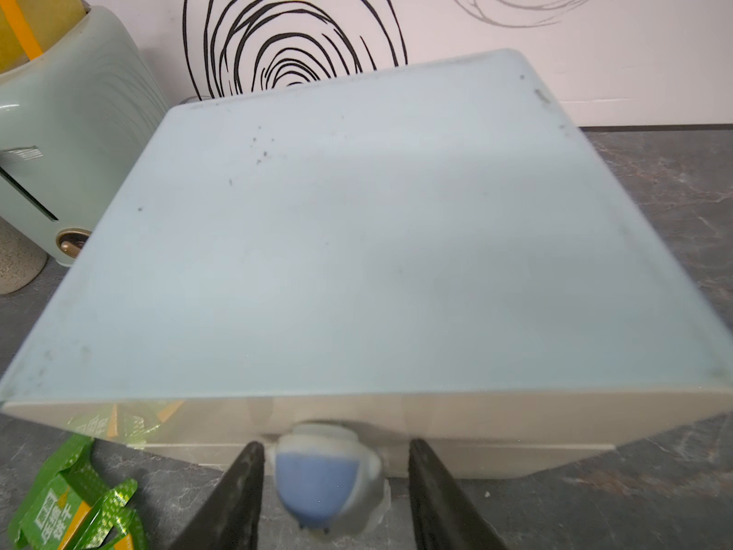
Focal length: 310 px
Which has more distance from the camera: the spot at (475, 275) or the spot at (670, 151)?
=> The spot at (670, 151) lies farther out.
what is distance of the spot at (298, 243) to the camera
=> Roughly 8.7 cm.
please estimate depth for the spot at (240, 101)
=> 13.6 cm, roughly.
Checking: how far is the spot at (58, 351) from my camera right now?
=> Roughly 7.3 cm from the viewpoint.
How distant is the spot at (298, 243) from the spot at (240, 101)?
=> Looks like 9.0 cm.
